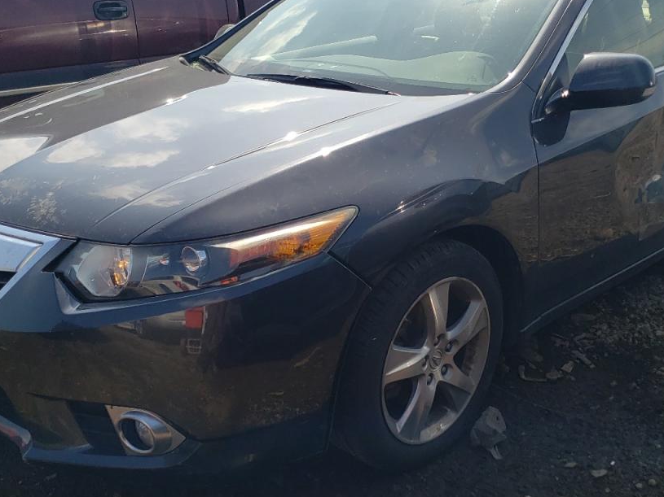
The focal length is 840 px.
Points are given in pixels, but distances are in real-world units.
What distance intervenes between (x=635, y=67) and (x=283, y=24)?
5.23 ft

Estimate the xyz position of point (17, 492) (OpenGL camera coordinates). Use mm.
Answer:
(-970, -755, -2615)

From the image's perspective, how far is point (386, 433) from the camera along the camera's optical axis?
8.17 feet

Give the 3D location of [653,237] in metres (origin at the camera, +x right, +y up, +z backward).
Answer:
(1.36, 0.05, -3.50)

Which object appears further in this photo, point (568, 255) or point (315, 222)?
point (568, 255)

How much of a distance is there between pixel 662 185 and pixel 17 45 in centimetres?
371

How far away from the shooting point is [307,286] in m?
2.18

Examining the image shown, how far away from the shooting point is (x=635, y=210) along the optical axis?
10.8ft

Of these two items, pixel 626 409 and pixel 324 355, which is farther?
pixel 626 409

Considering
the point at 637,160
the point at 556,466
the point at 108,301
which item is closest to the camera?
the point at 108,301

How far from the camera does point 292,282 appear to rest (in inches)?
85.1

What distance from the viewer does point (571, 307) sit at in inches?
127

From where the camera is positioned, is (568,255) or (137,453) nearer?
(137,453)

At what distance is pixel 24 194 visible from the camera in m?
2.39

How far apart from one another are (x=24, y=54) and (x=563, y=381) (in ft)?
12.0

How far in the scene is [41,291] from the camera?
7.11ft

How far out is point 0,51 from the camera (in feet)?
16.2

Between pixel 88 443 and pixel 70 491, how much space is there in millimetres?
455

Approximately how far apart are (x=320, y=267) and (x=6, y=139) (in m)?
1.30

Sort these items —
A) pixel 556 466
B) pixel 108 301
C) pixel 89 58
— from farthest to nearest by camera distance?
pixel 89 58 > pixel 556 466 > pixel 108 301

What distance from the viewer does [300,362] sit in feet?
7.27

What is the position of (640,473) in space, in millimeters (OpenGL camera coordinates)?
(1007, -733, -2689)

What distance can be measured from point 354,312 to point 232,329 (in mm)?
370
